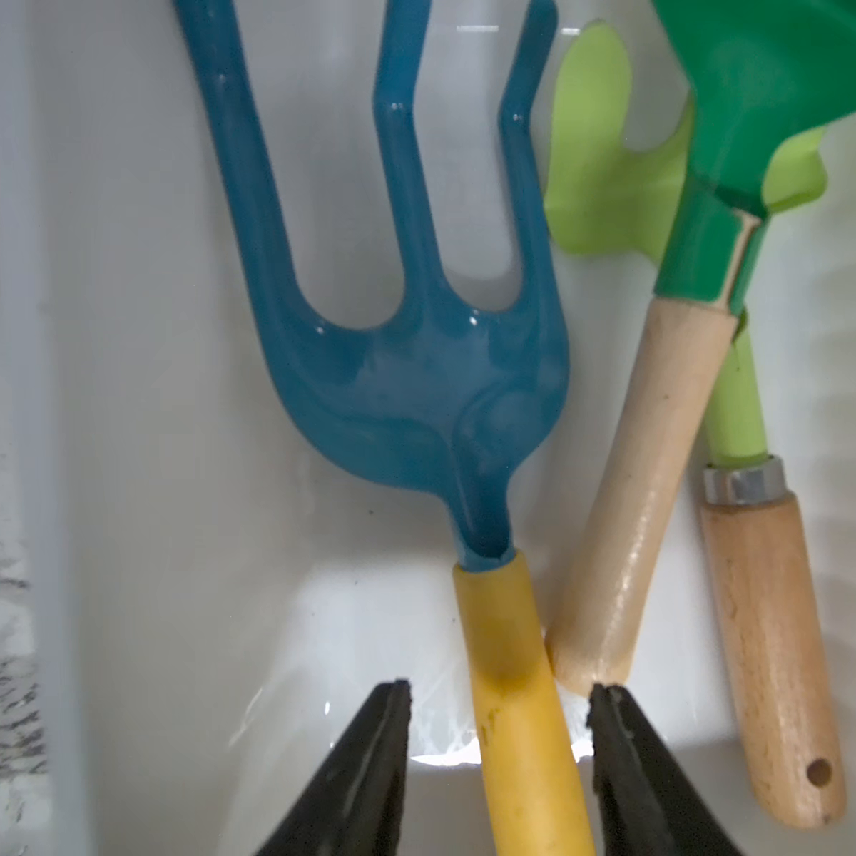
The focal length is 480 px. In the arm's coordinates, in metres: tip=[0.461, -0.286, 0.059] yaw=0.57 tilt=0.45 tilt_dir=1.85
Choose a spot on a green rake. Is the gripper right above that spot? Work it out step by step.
Green rake: pixel (643, 483)
Spot straight below the gripper: (493, 686)
Gap right in the image ≈ 0.031 m
Gap up in the image ≈ 0.042 m
Image right, in the arm's axes = (cos(yaw), sin(yaw)) = (cos(0.57), sin(0.57)) = (0.842, 0.540)
Image up, in the arm's axes = (-sin(yaw), cos(yaw)) = (-0.540, 0.842)
Move = gap right · image right + gap up · image up = 0.031 · (0.842, 0.540) + 0.042 · (-0.540, 0.842) = (0.003, 0.052) m
Goal = tip + move = (0.461, -0.286) + (0.003, 0.052) = (0.464, -0.234) m
Distance to move = √(0.003² + 0.052²) = 0.052 m
Lined up (within 0.02 m)? 0.052 ≥ 0.02, so no
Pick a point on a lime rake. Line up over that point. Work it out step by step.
Lime rake: pixel (764, 629)
Spot straight below the gripper: (493, 686)
Gap right in the image ≈ 0.066 m
Gap up in the image ≈ 0.006 m
Image right, in the arm's axes = (cos(yaw), sin(yaw)) = (cos(0.57), sin(0.57)) = (0.842, 0.540)
Image up, in the arm's axes = (-sin(yaw), cos(yaw)) = (-0.540, 0.842)
Move = gap right · image right + gap up · image up = 0.066 · (0.842, 0.540) + 0.006 · (-0.540, 0.842) = (0.052, 0.041) m
Goal = tip + move = (0.461, -0.286) + (0.052, 0.041) = (0.513, -0.245) m
Distance to move = √(0.052² + 0.041²) = 0.066 m
Lined up already (within 0.02 m)? 0.066 ≥ 0.02, so no
